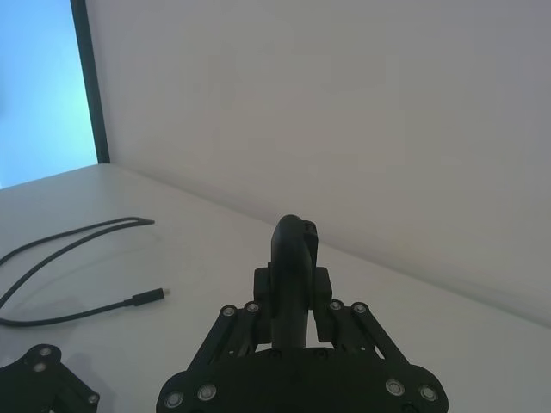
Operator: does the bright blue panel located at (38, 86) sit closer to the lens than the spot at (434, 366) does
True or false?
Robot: False.
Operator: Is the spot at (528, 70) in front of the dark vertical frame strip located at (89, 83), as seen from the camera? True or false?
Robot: True.
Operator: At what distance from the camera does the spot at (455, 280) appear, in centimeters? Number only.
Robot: 36.1
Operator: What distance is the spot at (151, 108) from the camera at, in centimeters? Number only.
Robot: 57.7
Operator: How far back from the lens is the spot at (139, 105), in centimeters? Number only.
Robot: 59.5
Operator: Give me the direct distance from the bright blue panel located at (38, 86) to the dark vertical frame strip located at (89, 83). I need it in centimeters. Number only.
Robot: 8.6
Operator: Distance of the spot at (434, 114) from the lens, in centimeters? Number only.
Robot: 32.5
